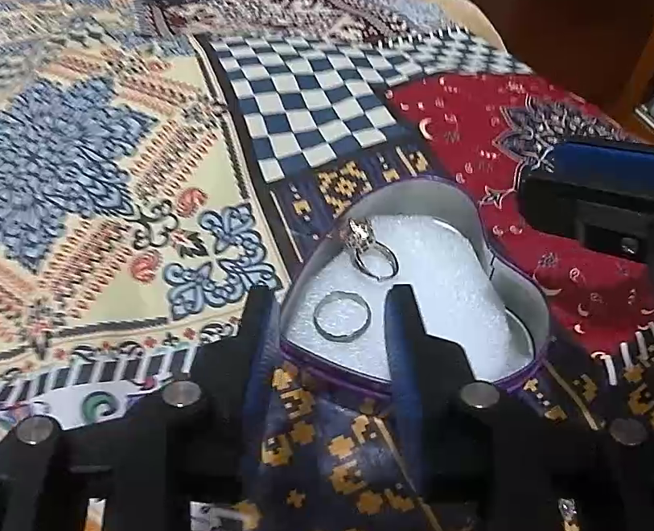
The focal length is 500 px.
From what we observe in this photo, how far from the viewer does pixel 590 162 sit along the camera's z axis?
13.1cm

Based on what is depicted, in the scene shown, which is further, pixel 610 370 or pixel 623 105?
pixel 623 105

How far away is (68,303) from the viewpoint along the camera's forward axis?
0.193m

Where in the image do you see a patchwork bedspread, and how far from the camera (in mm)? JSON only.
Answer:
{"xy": [75, 158], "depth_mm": 231}

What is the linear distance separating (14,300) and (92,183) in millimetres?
72

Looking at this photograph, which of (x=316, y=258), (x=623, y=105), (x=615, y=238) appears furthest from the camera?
(x=623, y=105)

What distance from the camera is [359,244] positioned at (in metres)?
0.204

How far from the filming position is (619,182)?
111 mm

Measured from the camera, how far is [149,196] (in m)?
0.232

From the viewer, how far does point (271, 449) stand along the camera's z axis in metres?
0.180

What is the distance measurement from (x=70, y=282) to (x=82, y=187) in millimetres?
54

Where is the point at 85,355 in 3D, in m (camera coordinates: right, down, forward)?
(-0.097, 0.040, 0.184)

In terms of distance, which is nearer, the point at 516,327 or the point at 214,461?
the point at 214,461

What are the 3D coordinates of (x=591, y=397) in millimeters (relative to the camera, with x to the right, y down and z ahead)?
(105, 58, 176)

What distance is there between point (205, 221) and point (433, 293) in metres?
0.112

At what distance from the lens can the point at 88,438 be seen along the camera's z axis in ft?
0.244

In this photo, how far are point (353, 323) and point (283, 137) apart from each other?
126 millimetres

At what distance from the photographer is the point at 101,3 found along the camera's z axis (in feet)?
1.544
